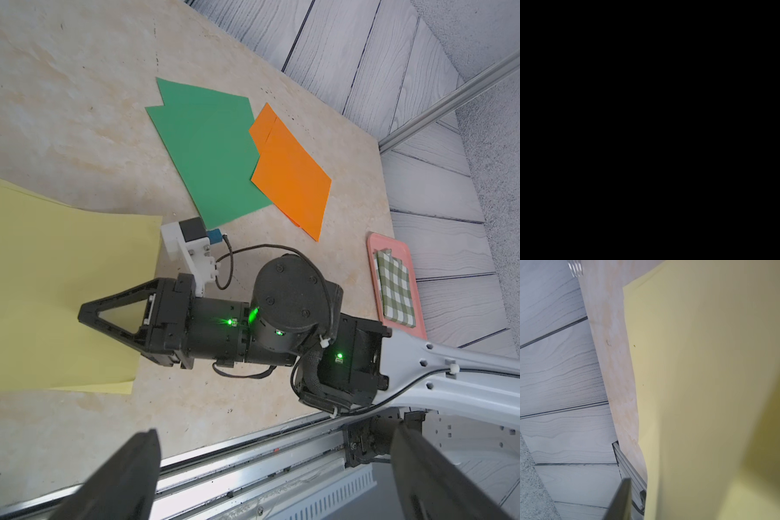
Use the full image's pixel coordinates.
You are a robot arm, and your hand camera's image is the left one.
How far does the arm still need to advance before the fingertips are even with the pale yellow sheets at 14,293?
The pale yellow sheets at 14,293 is 0.185 m ahead.
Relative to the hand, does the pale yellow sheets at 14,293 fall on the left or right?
Confirmed: left.
